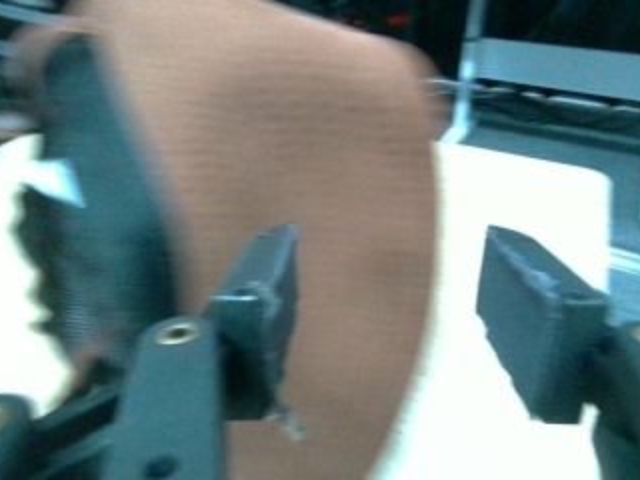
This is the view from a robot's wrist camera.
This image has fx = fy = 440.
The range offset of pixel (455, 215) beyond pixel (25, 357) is 100 millimetres.
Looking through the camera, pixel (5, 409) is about 59 millimetres away.
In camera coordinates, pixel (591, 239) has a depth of 427 millimetres.
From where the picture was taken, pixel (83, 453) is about 61 millimetres away.
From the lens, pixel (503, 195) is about 494 millimetres away.
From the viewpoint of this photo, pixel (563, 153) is 1676 millimetres away.
